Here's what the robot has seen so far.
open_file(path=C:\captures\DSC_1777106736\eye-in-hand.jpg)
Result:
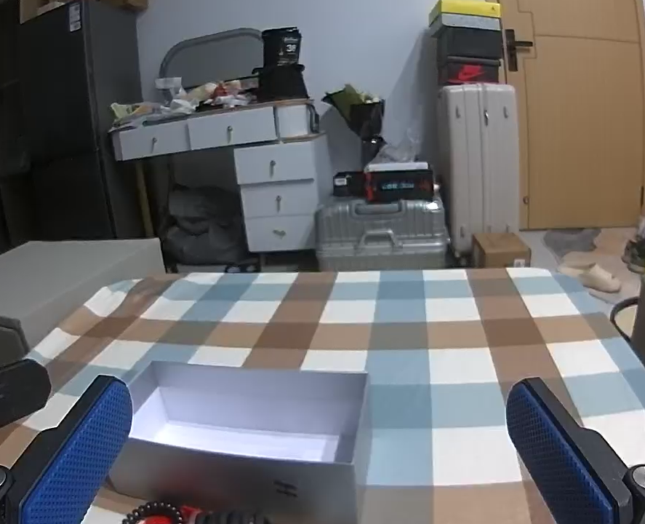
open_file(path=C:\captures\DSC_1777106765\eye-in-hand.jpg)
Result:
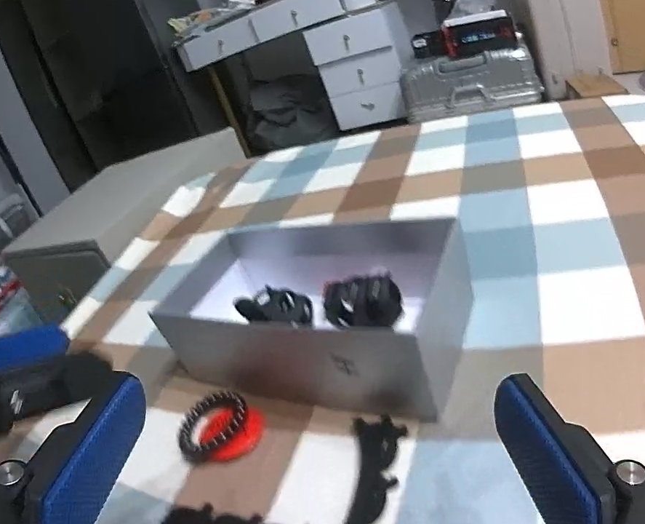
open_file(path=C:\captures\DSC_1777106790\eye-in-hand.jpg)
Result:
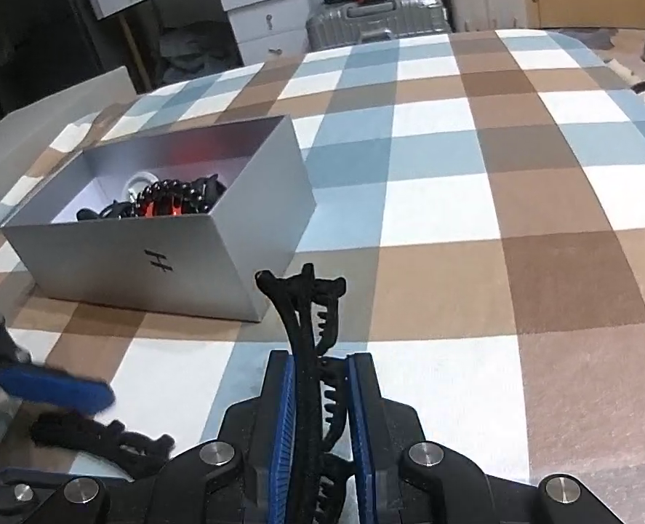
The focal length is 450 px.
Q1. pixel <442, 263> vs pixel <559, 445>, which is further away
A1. pixel <442, 263>

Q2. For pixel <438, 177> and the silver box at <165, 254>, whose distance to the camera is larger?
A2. pixel <438, 177>

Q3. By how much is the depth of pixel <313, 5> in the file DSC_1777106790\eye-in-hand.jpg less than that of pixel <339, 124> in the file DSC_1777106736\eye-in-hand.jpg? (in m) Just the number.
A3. 0.54

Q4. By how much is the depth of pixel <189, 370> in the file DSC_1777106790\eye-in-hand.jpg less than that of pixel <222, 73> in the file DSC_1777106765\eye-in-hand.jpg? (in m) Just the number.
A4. 1.86

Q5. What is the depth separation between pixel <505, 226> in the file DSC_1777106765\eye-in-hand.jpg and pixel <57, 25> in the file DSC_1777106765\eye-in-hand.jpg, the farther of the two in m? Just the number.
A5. 1.62

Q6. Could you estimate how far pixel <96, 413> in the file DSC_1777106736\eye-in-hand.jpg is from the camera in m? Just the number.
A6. 0.09

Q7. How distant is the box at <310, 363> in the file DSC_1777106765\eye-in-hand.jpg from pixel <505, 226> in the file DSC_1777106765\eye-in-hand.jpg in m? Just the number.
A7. 0.20

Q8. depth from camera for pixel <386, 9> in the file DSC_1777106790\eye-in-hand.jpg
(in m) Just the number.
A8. 1.28

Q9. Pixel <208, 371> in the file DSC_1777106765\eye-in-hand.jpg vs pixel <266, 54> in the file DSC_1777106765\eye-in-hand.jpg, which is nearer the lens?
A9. pixel <208, 371> in the file DSC_1777106765\eye-in-hand.jpg

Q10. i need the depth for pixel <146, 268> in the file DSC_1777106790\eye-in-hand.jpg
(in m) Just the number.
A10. 0.21

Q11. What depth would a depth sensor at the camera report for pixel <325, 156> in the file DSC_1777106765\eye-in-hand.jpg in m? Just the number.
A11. 0.62

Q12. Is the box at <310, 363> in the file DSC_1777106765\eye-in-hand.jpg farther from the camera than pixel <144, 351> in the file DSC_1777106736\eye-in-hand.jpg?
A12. No

